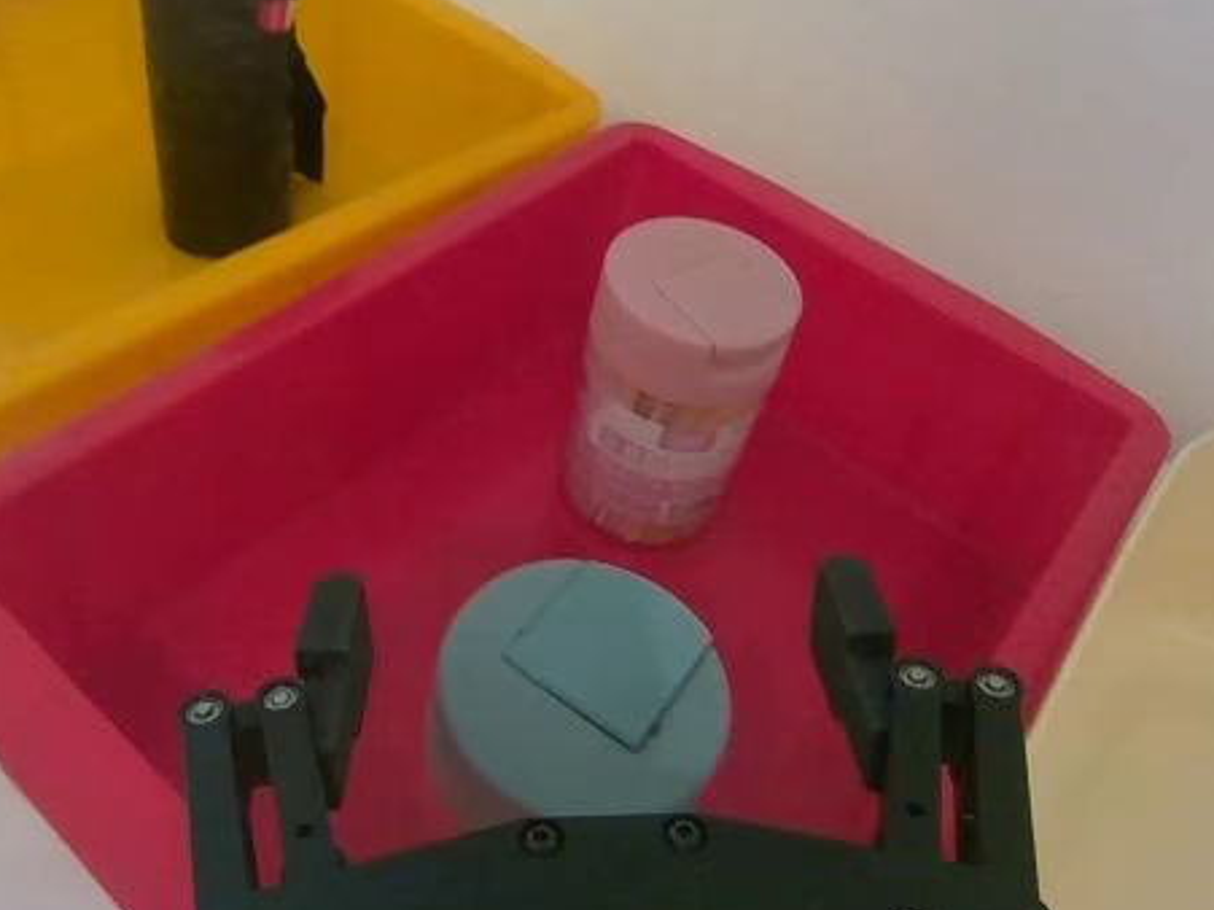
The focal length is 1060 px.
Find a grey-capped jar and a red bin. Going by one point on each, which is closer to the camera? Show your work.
Grey-capped jar: at (572, 698), depth ~ 17.3 cm
Red bin: at (90, 623), depth ~ 24.1 cm
Compare the depths: 17.3 < 24.1
Closer to the camera: grey-capped jar
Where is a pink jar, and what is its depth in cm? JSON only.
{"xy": [676, 380], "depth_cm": 24.9}
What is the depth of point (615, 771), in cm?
16.6
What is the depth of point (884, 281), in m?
0.294
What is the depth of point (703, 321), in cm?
24.7
